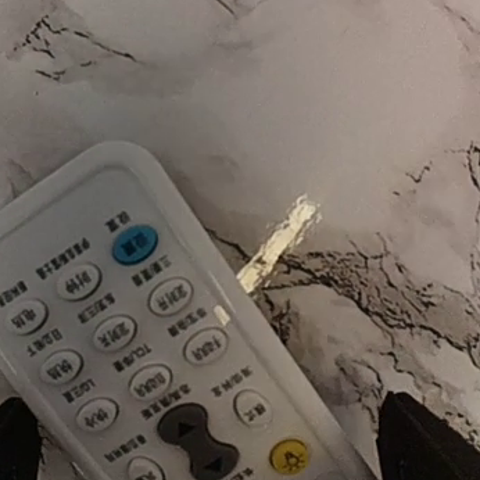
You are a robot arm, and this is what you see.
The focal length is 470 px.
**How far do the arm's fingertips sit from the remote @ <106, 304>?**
3.7 cm

